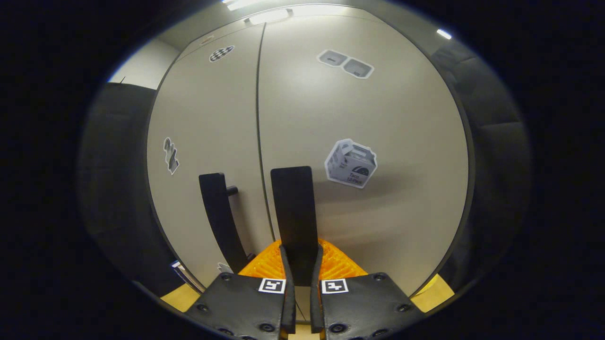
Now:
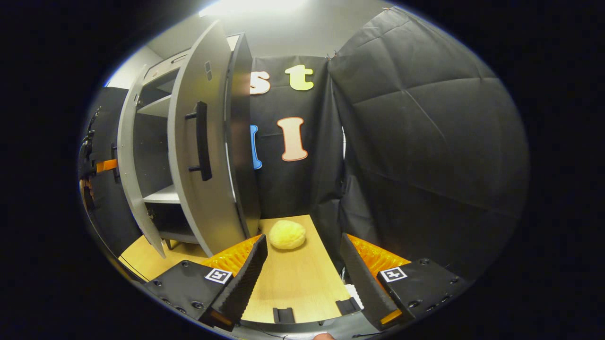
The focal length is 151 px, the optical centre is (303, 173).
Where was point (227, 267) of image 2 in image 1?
on the gripper
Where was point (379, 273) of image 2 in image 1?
on the gripper
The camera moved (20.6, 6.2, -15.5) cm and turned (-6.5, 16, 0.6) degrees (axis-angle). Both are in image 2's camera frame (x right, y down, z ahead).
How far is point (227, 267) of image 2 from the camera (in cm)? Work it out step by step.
Match in image 1: it moves with the camera, so can't triangulate
Depth by eye ~ 7.6 cm
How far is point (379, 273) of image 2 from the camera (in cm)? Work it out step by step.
Match in image 1: it moves with the camera, so can't triangulate
Depth by eye ~ 6.4 cm
